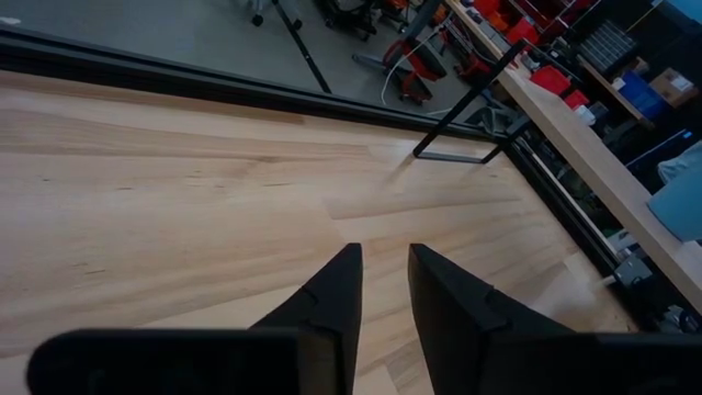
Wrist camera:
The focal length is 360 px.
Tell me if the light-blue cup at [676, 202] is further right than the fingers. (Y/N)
Y
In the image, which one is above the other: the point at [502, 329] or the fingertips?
the fingertips
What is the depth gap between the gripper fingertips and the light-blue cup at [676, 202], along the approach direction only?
around 23.5 centimeters
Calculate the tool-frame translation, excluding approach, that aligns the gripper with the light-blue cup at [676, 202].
right: 31.2 centimeters, then down: 6.6 centimeters
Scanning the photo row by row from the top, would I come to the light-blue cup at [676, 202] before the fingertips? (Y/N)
Y
